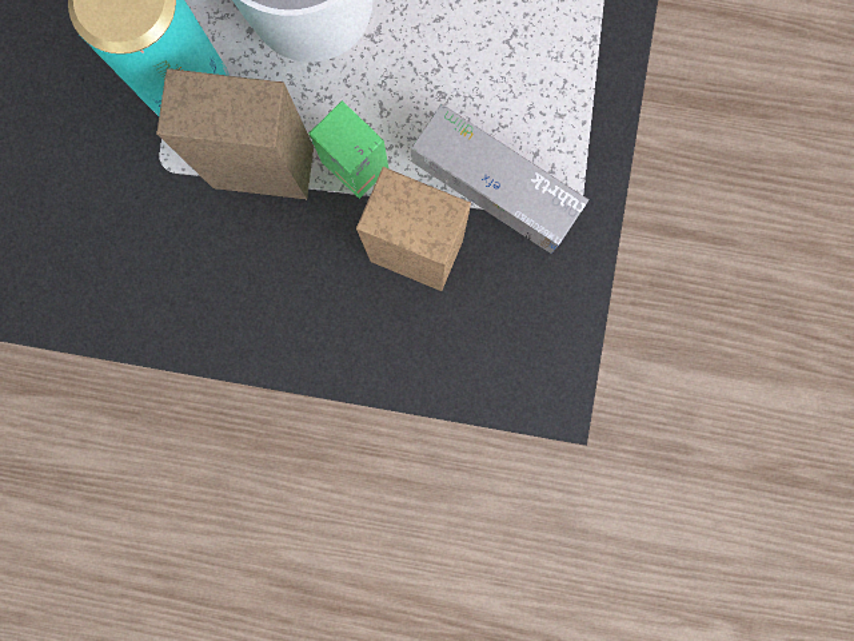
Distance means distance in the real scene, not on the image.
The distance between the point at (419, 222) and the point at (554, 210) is 11 cm.
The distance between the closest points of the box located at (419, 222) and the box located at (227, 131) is 5 cm.
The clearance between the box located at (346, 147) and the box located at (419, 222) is 2 cm.
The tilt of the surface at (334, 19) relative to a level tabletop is 87 degrees.
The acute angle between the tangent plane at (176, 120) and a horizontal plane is 0 degrees.
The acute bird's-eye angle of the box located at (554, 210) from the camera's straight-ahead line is 55 degrees.
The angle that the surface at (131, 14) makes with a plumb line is 90 degrees.
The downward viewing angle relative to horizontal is 85 degrees.
